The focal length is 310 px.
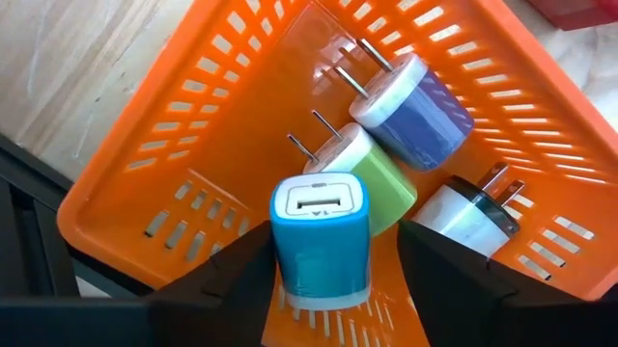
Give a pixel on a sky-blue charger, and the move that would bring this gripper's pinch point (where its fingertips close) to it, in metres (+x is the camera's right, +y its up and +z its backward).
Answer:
(321,236), offset (-0.008, 0.004, 0.029)

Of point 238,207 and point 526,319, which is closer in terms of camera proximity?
point 526,319

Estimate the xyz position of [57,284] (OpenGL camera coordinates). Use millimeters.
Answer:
(-76, -32, -92)

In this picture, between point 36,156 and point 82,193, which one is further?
point 36,156

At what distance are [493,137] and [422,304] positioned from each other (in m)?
0.080

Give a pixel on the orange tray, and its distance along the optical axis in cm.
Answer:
(193, 125), 10.7 cm

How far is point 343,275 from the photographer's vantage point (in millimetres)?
85

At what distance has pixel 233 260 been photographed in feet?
0.239

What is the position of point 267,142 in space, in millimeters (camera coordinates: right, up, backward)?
(-18, 14, -132)

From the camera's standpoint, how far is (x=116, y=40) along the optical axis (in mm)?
116

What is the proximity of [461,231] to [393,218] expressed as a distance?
1.45 inches

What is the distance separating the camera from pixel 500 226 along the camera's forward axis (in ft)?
0.400

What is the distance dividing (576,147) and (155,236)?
13.4 centimetres

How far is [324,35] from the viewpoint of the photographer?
0.401 ft

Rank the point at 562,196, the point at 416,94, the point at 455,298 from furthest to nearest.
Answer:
1. the point at 562,196
2. the point at 416,94
3. the point at 455,298

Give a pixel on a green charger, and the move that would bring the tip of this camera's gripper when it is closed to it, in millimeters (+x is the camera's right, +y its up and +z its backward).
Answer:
(372, 173), offset (10, 20, 7)

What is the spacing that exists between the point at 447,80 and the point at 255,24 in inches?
2.75

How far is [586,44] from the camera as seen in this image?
13.7cm

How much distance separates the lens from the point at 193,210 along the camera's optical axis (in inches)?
4.52

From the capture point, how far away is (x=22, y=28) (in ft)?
0.367
